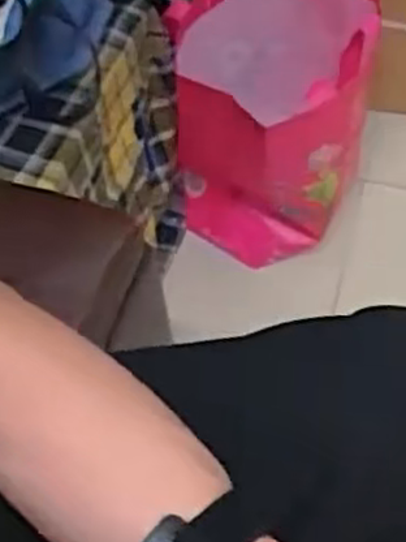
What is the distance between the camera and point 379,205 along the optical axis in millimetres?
1179

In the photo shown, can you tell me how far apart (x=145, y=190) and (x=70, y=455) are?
28.11 inches

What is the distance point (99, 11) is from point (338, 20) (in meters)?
0.28

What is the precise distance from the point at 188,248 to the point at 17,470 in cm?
81.2

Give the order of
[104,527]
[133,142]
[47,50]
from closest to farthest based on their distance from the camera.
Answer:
[104,527] < [47,50] < [133,142]

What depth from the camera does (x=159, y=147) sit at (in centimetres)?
106.9

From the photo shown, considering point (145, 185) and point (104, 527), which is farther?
point (145, 185)

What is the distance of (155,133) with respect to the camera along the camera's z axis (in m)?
1.05

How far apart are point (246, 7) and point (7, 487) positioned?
75.9 cm

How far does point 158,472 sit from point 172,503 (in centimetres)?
1.3

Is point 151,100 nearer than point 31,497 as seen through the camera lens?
No

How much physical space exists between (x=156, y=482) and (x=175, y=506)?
0.037 feet

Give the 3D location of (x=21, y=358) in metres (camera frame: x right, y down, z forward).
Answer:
(-0.076, 0.036, 0.374)

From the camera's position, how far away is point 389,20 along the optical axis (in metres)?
1.14

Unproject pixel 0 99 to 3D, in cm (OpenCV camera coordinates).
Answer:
(-19.3, -16.3, 82.2)

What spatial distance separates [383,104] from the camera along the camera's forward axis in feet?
4.09

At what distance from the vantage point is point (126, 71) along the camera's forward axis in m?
0.91

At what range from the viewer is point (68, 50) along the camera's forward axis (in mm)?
763

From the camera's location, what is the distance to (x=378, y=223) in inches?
46.30

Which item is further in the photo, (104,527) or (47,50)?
(47,50)

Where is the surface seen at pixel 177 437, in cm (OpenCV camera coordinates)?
(-1.0, 6.6, 36.6)

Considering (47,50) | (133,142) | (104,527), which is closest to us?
(104,527)

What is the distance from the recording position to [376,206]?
3.872 ft
